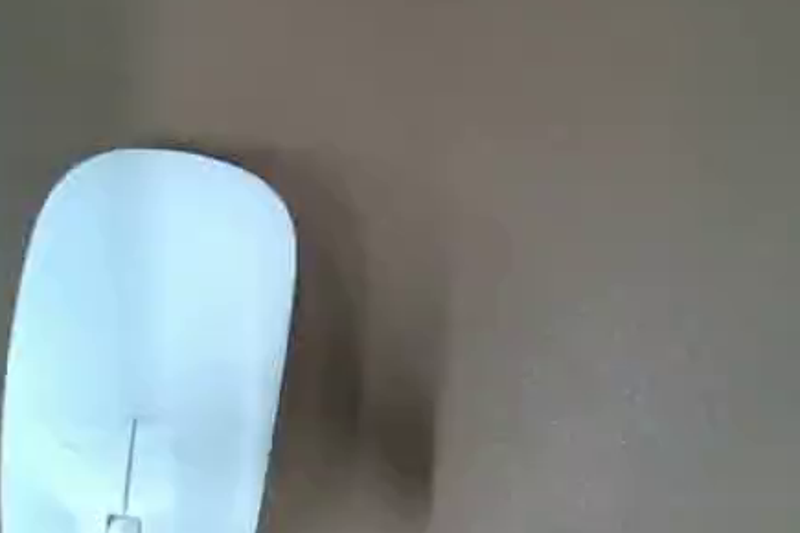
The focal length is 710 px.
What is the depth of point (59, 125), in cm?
15.9
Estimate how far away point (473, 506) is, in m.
0.175
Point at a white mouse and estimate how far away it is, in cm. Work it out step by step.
Position in the image: (148, 388)
Edges: (6, 366), (279, 408)
Size in pixels = sqrt((279 - 6)**2 + (408 - 366)**2) = 276 px
Real size ~ 5.8 cm
Depth = focal length * real size / size in pixels = 710 * 5.8 / 276 = 14.9 cm
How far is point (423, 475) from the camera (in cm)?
17.3
